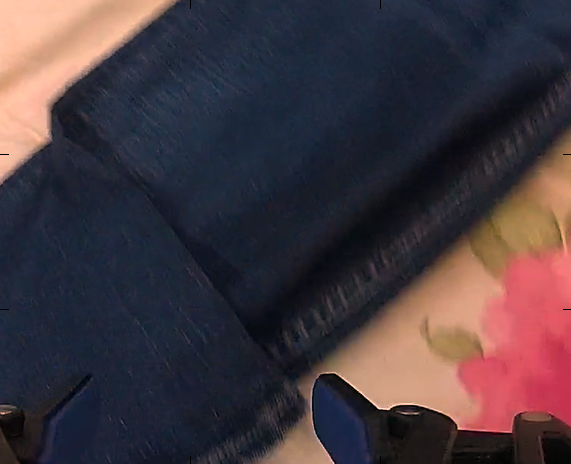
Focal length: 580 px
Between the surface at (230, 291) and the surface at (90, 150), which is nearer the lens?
surface at (230, 291)

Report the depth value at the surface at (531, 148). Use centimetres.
22.9

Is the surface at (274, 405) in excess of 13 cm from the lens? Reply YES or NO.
YES

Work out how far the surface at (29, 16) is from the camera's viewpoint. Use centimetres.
33.6

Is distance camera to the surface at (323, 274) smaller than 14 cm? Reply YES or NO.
NO

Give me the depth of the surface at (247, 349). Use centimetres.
22.0

